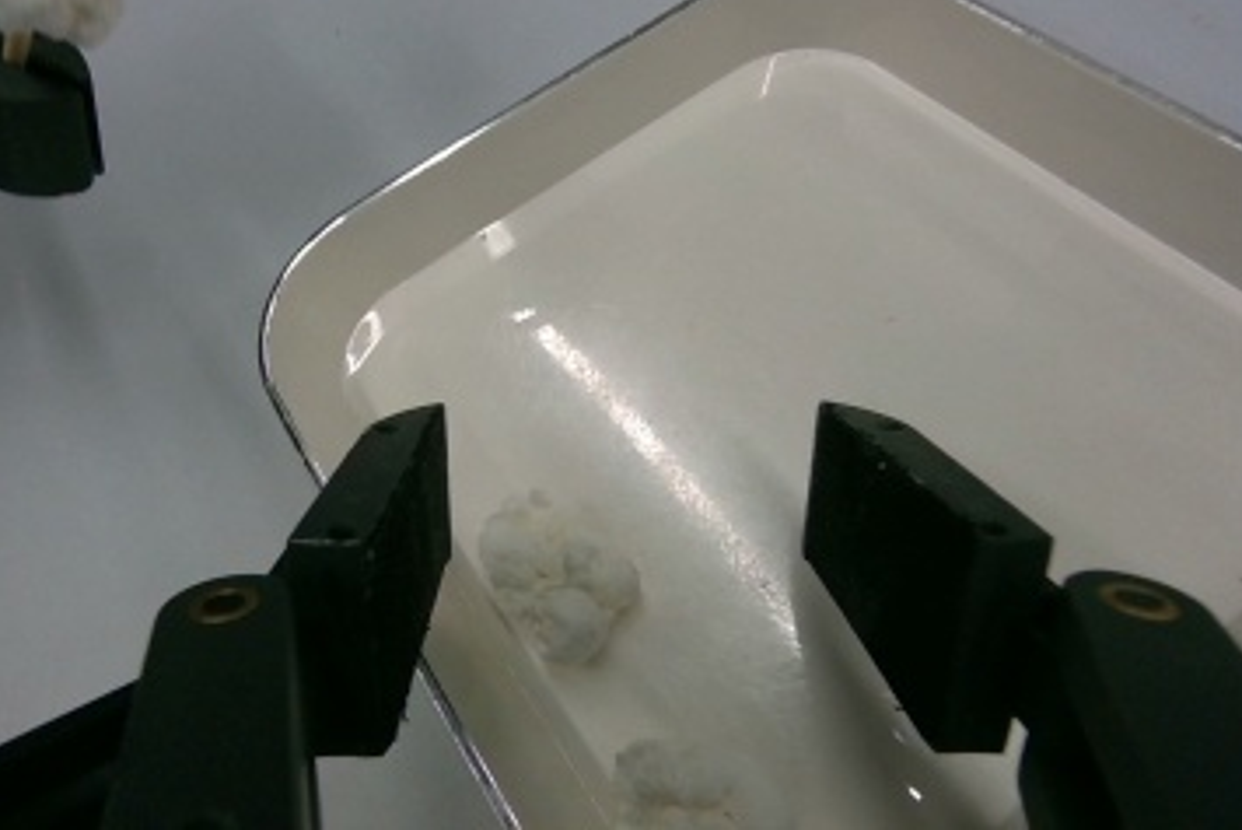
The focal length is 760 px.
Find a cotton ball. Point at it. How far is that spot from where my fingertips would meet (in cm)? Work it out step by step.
Where the fingertips would meet: at (625, 453), depth ≈ 11.2 cm
Cotton ball: at (568, 618), depth ≈ 11.0 cm
Ahead = object depth - fingertip depth = 11.0 - 11.2 = -0.2 cm
Right of the fingertips ≈ -0.8 cm
Down from the fingertips ≈ 2.4 cm
Total distance = √(ahead² + right² + down²) = √((-0.2)² + (-0.8)² + 2.4²) = 2.5 cm
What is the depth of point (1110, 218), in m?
0.14
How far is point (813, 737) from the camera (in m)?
0.11
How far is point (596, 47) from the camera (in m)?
0.19
